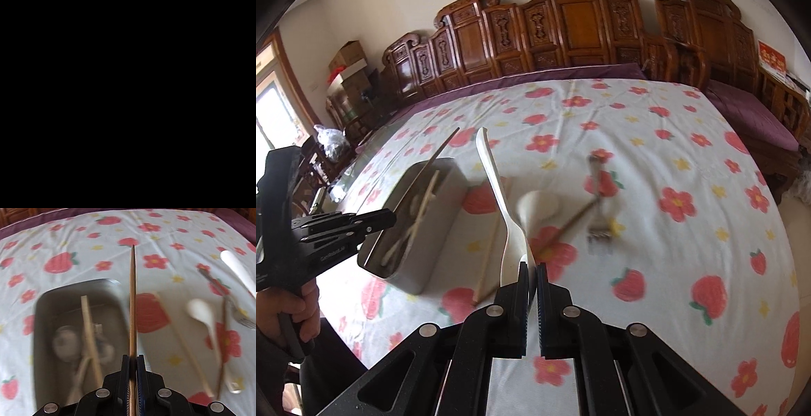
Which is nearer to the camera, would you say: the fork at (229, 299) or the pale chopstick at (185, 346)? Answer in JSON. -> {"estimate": "pale chopstick"}
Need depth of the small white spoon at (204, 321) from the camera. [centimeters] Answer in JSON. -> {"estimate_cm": 23.3}
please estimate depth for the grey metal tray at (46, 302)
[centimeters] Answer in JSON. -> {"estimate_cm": 22.1}
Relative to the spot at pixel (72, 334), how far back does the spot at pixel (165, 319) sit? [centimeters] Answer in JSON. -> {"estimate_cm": 4.5}
